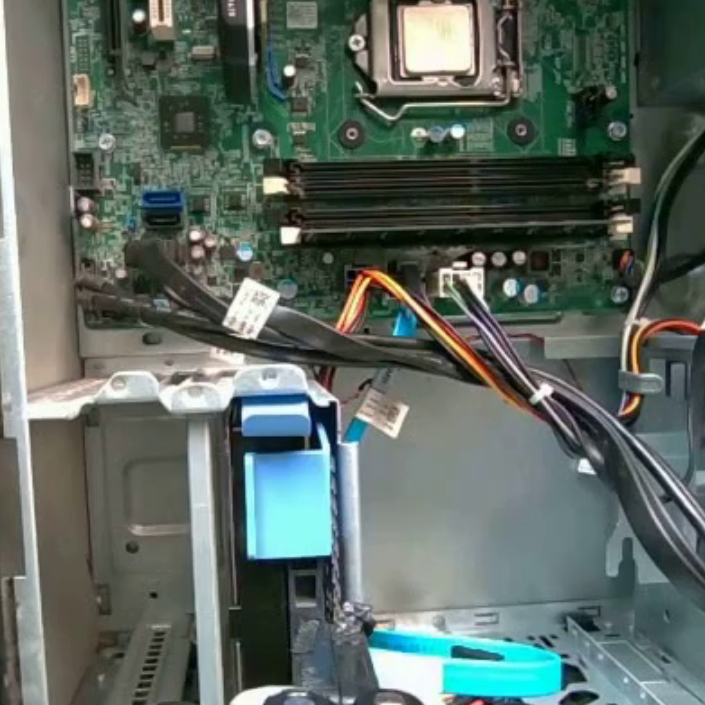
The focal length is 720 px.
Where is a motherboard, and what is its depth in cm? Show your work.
Position in the image: (309, 107)
Endpoints: (73, 125), (628, 125)
Span in the image = 628 - 73 = 555 px
True span ~ 24.1 cm
Depth = focal length * true span / span in the image = 720 * 24.1 / 555 = 31.3 cm
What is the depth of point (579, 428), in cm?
26.5
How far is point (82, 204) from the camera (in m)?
0.297
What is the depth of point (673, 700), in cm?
27.1
